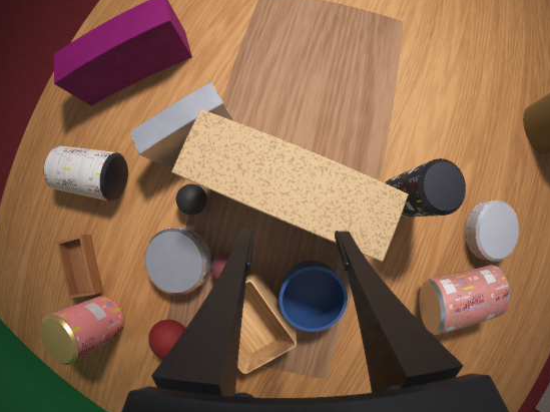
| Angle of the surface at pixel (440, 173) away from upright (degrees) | 90 |
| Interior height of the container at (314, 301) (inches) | 2.0 |
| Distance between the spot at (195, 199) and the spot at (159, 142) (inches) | 3.2 |
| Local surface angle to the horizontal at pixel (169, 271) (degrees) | 0 |
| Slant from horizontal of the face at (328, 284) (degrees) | 0 |
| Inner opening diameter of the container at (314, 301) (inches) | 2.7 |
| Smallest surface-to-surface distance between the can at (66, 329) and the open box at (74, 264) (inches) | 0.2 |
